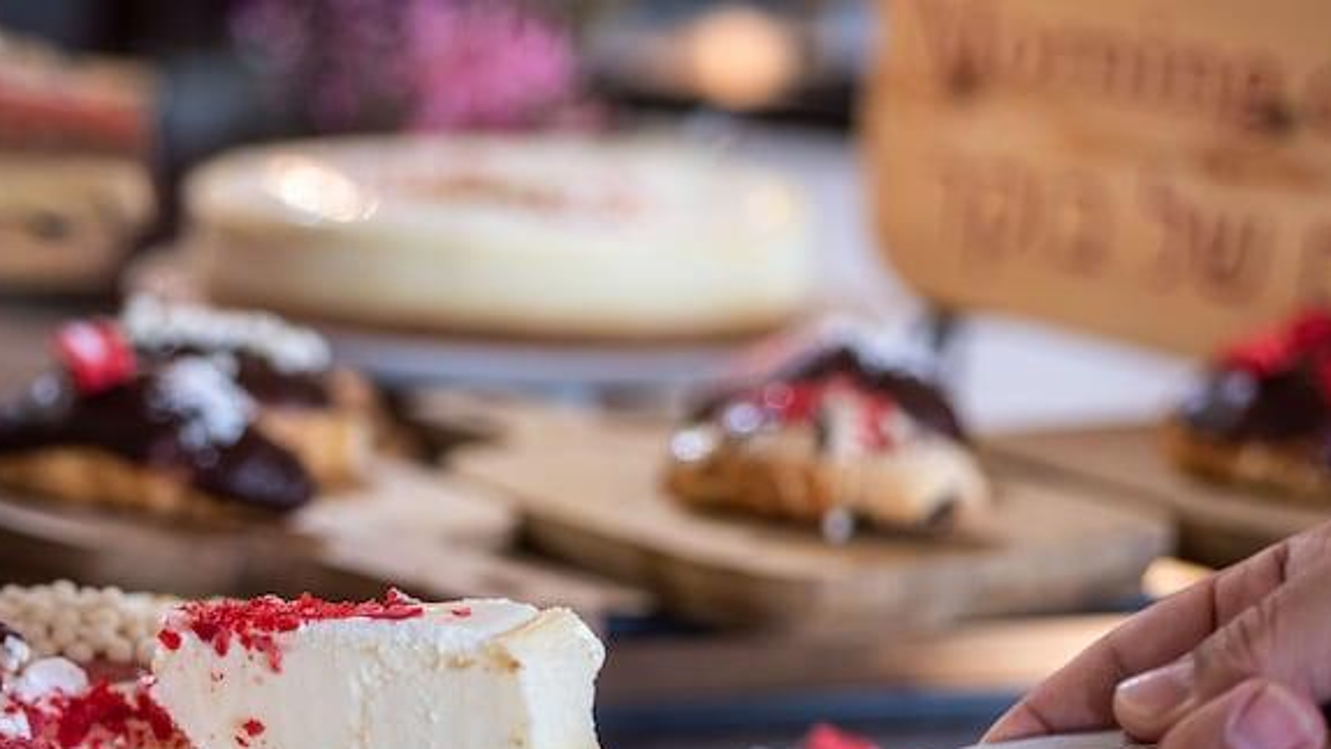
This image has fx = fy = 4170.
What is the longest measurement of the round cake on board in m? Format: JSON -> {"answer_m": 0.25}
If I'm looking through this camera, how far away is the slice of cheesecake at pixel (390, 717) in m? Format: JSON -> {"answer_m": 0.82}
